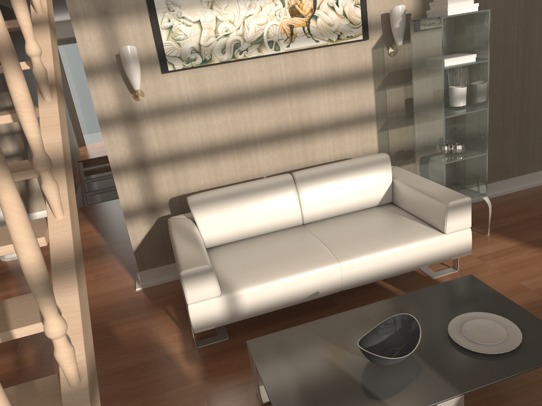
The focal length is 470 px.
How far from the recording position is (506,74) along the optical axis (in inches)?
154

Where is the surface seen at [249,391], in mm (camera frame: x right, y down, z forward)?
(-110, 948, 2359)

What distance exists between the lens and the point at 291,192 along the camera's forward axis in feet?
10.4

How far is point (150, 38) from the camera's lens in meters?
3.08

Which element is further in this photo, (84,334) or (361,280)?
(361,280)

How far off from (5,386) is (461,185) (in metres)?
3.40

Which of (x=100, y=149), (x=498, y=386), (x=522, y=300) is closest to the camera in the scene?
(x=498, y=386)

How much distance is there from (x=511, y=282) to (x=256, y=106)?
2.06 meters

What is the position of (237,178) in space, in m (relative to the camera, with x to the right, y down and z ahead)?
(-0.25, -0.18, 3.54)

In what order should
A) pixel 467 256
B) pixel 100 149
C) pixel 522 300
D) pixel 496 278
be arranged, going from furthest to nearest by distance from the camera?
pixel 100 149 → pixel 467 256 → pixel 496 278 → pixel 522 300

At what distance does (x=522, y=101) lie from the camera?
13.3 feet

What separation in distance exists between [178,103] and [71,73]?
23.3 ft

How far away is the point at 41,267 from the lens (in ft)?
3.68

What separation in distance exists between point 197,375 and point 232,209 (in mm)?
1054

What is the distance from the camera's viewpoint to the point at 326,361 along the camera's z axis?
204 centimetres

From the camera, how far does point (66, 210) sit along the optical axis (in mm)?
1531

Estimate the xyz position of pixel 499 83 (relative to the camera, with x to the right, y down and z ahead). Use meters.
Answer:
(1.91, -1.00, 3.93)

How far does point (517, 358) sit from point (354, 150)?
7.03 ft

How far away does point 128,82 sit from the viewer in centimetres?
312

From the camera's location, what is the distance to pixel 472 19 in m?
3.16

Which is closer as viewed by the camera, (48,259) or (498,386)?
(498,386)

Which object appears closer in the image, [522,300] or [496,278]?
[522,300]

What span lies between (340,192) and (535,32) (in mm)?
2253
